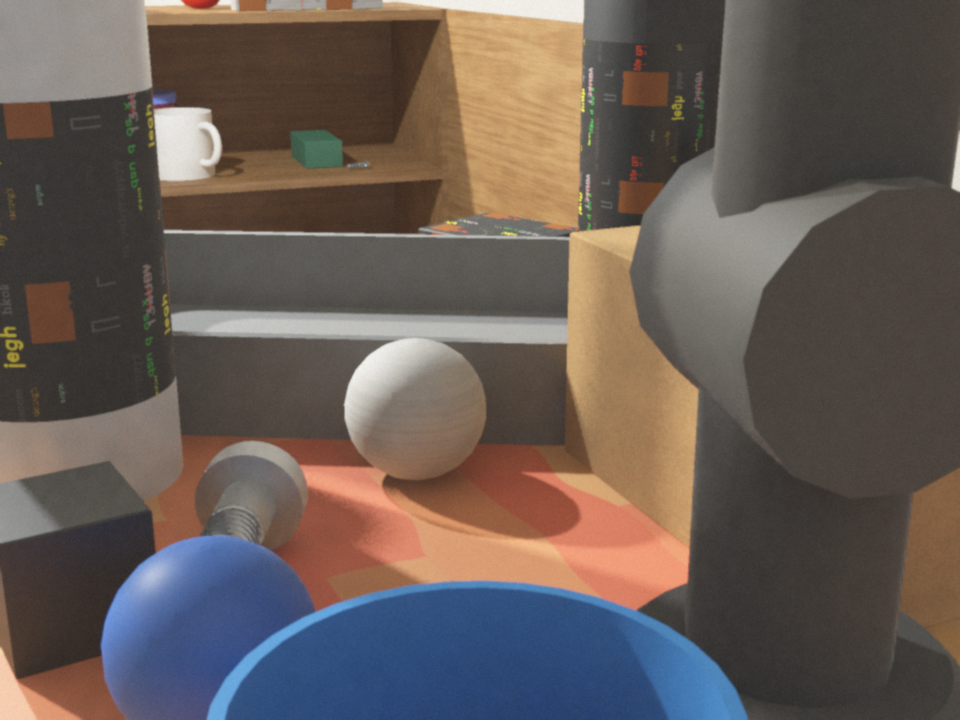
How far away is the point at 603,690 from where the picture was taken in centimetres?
25.0

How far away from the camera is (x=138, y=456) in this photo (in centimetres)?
47.5

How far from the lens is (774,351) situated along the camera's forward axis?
247 mm

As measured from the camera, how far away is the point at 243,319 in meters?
0.71

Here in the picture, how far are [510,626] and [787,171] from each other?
4.33 inches

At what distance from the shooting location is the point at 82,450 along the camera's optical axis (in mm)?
460

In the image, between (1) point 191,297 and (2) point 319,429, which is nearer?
(2) point 319,429

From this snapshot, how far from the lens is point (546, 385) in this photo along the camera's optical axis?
1.728 feet

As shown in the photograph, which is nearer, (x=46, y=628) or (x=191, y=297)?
(x=46, y=628)

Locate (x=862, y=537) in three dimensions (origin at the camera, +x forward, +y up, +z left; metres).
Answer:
(0.278, -0.040, -0.086)

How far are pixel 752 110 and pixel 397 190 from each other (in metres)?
1.75

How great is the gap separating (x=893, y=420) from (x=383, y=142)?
5.799ft

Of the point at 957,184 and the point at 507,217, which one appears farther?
the point at 957,184

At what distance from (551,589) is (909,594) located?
179mm

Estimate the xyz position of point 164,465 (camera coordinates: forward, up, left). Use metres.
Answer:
(0.490, -0.042, 0.125)

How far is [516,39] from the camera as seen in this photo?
1501 mm

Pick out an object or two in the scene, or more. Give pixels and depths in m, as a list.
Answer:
- ball [415,409]: 0.469 m

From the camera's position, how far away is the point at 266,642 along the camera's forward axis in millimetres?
233
